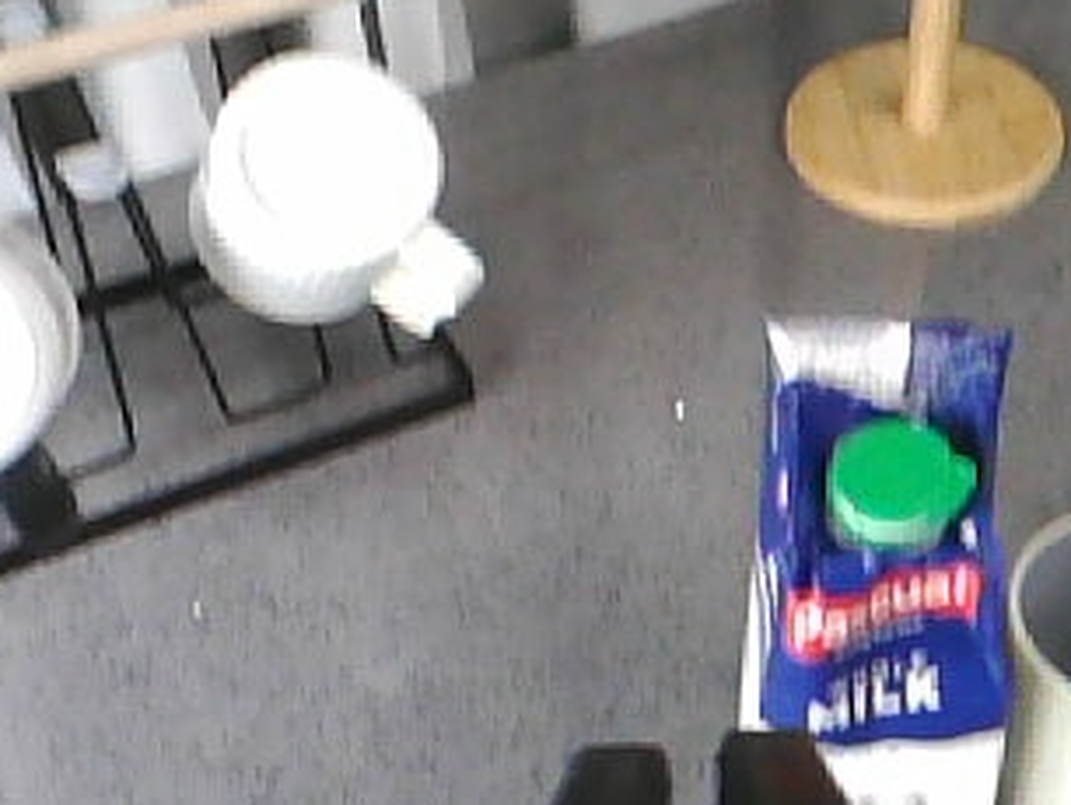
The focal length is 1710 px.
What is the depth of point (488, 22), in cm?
86.7
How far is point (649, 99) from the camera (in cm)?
84.0
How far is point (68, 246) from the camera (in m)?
0.749
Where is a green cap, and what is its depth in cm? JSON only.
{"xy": [897, 481], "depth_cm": 42.2}
